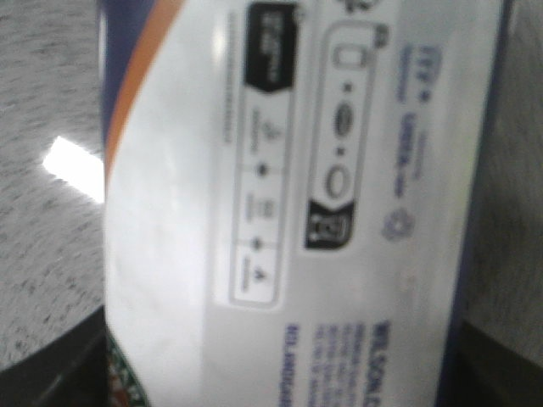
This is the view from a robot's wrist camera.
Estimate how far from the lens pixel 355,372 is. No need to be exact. It's roughly 6 cm from the lens.
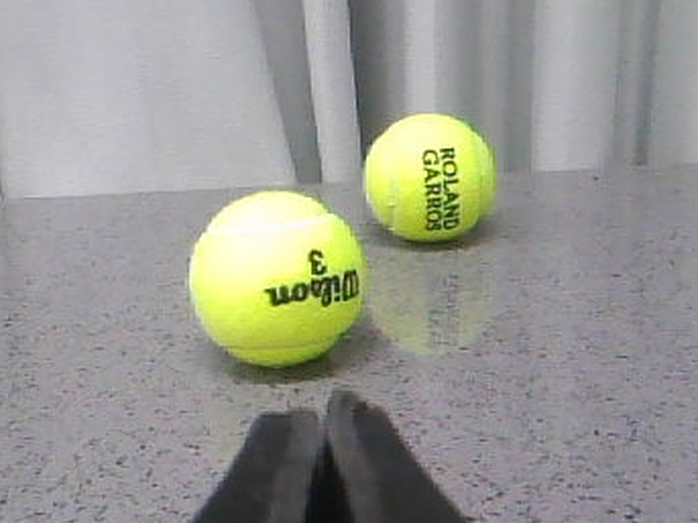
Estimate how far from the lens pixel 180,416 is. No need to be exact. It's roughly 36 cm from the lens.
